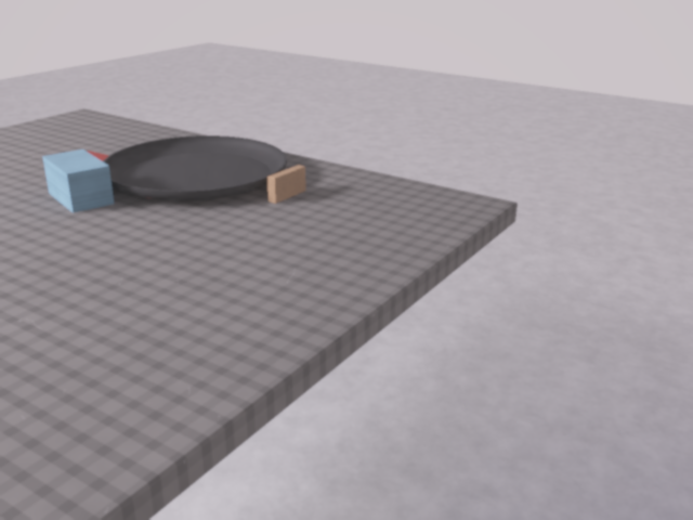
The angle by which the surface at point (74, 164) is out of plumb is 90 deg.
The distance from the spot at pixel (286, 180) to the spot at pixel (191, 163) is 207 mm.
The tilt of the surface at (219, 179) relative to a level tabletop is 0 deg.
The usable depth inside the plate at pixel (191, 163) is 21 mm.
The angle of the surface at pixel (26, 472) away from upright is 90 deg.
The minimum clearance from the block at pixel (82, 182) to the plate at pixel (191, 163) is 6 mm.
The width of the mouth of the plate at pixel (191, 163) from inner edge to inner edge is 252 mm.
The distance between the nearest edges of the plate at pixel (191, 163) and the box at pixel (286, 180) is 18 mm.
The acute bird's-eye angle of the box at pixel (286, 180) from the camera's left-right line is 54 deg.
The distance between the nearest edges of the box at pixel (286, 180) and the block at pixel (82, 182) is 200 mm.
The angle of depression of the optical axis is 25 deg.
